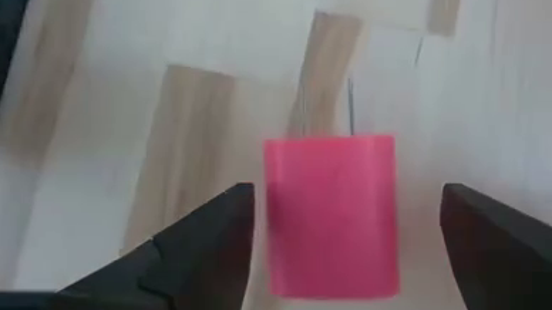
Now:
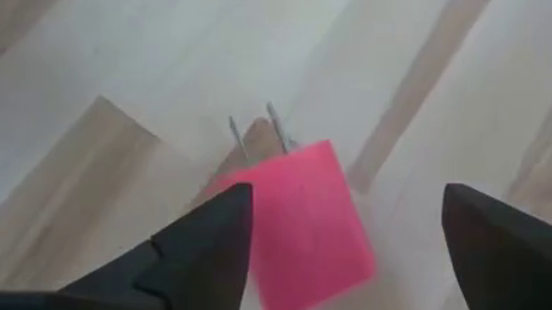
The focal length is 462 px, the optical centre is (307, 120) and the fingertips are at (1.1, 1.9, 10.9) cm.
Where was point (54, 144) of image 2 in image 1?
[152, 122]
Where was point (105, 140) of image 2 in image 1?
[190, 98]
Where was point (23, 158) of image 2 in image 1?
[133, 145]
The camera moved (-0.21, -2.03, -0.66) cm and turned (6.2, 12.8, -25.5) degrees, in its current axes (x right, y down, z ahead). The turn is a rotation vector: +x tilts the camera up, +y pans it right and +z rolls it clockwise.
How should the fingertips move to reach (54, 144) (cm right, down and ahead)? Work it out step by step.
Match in image 1: (152, 122)
Lens distortion: small
With the camera's turn undone = (152, 122) rotated by (-6.2, -12.8, 25.5) degrees = (34, 75)
Parallax in y = 75 - 144 = -69 px
Pixels from centre = 75 - 120 = -45 px
Depth = (focal length * move down - pixels from centre * move ahead) / parallax = (462 * (-2.03) - (-45) * (-0.66)) / (-69) = (-937.86 - 29.7) / (-69) = -967.56 / (-69) = 14.0 cm
Right of the camera = (x - centre x) * depth / focal length = (54 - 307) * 14.0 / 462 = -7.7 cm
Down from the camera = (y - centre y) * depth / focal length = (144 - 120) * 14.0 / 462 = 0.7 cm
From the fingertips = (right, down, depth) - fingertips = (-7.7, 0.7, 14.0) - (1.1, 1.9, 10.9) = (-8.8, -1.2, 3.1) cm
Between the fingers? no
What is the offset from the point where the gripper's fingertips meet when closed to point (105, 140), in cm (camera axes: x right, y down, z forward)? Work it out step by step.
Match in image 1: (190, 98)
Lens distortion: small
With the camera's turn undone = (190, 98) rotated by (-6.2, -12.8, 25.5) degrees = (88, 71)
Parallax in y = 71 - 140 = -69 px
Pixels from centre = 71 - 120 = -49 px
Depth = (focal length * move down - pixels from centre * move ahead) / parallax = (462 * (-2.03) - (-49) * (-0.66)) / (-69) = (-937.86 - 32.34) / (-69) = -970.2 / (-69) = 14.1 cm
Right of the camera = (x - centre x) * depth / focal length = (105 - 307) * 14.1 / 462 = -6.2 cm
Down from the camera = (y - centre y) * depth / focal length = (140 - 120) * 14.1 / 462 = 0.6 cm
From the fingertips = (right, down, depth) - fingertips = (-6.2, 0.6, 14.1) - (1.1, 1.9, 10.9) = (-7.3, -1.3, 3.2) cm
Between the fingers? no
